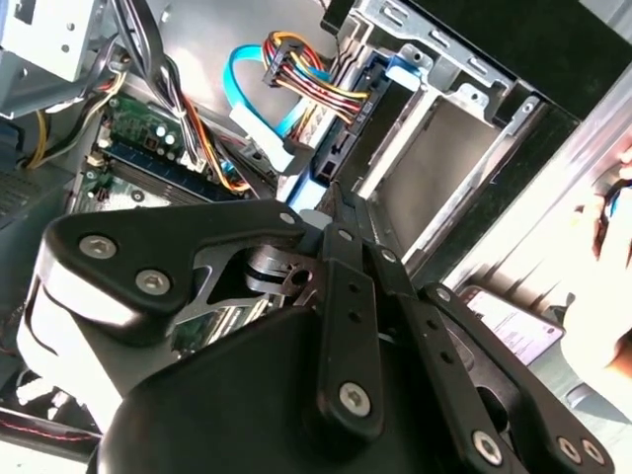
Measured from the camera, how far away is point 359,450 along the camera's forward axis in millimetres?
61

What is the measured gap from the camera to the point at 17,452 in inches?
11.68

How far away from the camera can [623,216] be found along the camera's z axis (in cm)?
35.9

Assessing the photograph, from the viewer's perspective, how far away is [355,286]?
0.095 meters

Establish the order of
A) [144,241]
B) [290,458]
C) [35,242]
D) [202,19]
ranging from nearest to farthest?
[290,458]
[144,241]
[202,19]
[35,242]

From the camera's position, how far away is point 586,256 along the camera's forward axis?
1.311ft

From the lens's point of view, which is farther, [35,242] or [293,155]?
[35,242]

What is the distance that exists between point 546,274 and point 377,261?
15.89 inches

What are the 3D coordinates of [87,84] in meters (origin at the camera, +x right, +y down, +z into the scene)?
(-0.151, -0.100, 0.257)

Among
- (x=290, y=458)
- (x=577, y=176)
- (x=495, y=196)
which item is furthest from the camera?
(x=577, y=176)

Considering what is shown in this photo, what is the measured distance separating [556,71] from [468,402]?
163 millimetres

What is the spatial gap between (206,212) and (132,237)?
0.022 m

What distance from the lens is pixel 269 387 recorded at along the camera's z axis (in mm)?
67

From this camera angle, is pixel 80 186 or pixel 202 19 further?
pixel 80 186

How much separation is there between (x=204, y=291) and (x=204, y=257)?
1.0cm

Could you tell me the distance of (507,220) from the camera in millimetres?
405

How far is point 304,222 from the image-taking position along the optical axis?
0.122 m

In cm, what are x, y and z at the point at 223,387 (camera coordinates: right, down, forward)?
(-1.5, 2.5, 6.3)

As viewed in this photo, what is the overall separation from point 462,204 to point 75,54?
201mm

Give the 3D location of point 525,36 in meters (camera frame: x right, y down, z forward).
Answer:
(0.090, -0.085, 0.165)

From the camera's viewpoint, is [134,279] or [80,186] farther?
[80,186]

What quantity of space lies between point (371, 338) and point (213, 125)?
31.0 centimetres

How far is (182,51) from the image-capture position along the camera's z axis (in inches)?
12.71
